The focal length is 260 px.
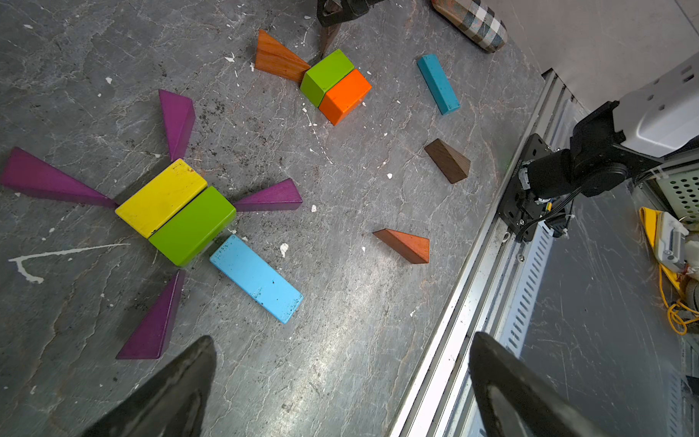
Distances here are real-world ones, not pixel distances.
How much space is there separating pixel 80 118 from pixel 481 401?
32.8 centimetres

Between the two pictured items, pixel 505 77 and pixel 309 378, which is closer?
pixel 309 378

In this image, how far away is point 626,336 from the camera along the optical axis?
46.4 centimetres

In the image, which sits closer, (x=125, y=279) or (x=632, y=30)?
(x=125, y=279)

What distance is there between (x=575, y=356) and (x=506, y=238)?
191mm

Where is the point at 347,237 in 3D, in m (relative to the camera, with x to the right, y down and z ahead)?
(-0.002, 0.019, 0.288)

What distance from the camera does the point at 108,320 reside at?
19.4 cm

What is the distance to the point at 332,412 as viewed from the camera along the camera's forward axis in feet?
0.815

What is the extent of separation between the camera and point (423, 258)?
0.290m

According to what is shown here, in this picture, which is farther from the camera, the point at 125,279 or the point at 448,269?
the point at 448,269

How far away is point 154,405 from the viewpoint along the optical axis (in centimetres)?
6.6

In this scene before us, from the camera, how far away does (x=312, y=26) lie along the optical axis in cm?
32.6

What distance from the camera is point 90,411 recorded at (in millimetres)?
182

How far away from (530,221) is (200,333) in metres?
0.455

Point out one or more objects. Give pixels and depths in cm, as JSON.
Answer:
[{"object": "building blocks", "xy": [161, 197], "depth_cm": 19.8}]

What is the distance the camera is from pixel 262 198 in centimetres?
23.0

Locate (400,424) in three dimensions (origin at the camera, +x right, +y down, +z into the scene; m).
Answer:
(0.052, 0.197, 0.273)

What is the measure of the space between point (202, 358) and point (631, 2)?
759 millimetres
